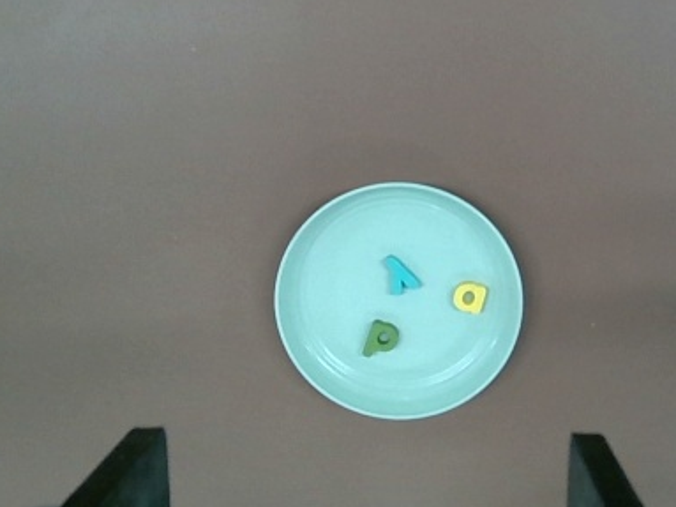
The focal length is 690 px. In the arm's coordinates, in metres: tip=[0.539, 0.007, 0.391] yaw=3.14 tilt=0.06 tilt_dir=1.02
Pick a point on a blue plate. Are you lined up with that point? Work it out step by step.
Blue plate: at (341, 283)
Going straight down, the gripper lands at: (414, 195)
Gap right in the image ≈ -0.062 m
Gap up in the image ≈ -0.075 m
Image right, in the arm's axes = (cos(yaw), sin(yaw)) = (cos(3.14), sin(3.14)) = (-1.000, 0.002)
Image up, in the arm's axes = (-sin(yaw), cos(yaw)) = (-0.002, -1.000)
Move = gap right * image right + gap up * image up = -0.062 * (-1.000, 0.002) + (-0.075) * (-0.002, -1.000) = (0.062, 0.075) m
Goal = tip + move = (0.539, 0.007) + (0.062, 0.075) = (0.601, 0.082) m
Length of the move = sqrt(0.062^2 + 0.075^2) = 0.097 m
Lined up (within 0.02 m)? 0.097 >= 0.02, so no
